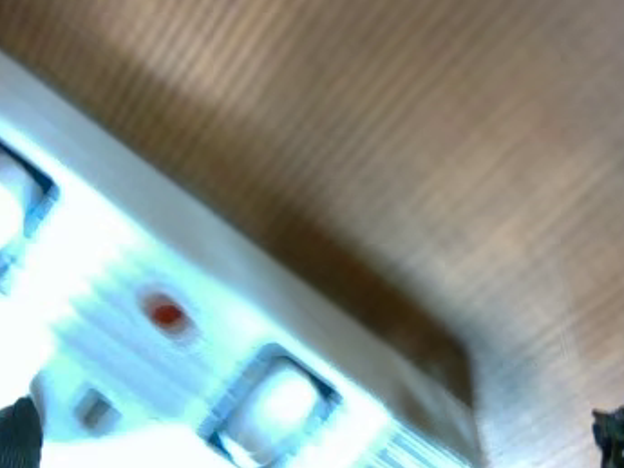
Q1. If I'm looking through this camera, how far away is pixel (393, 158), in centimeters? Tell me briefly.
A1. The distance from the camera to pixel (393, 158) is 9.7 centimeters.

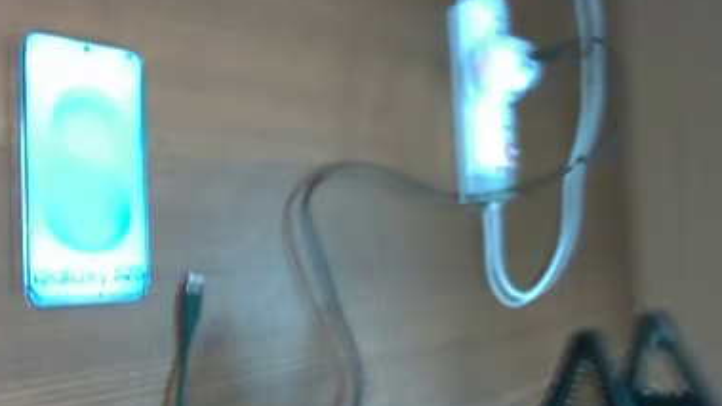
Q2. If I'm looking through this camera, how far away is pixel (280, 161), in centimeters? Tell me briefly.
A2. The distance from the camera to pixel (280, 161) is 46.2 centimeters.

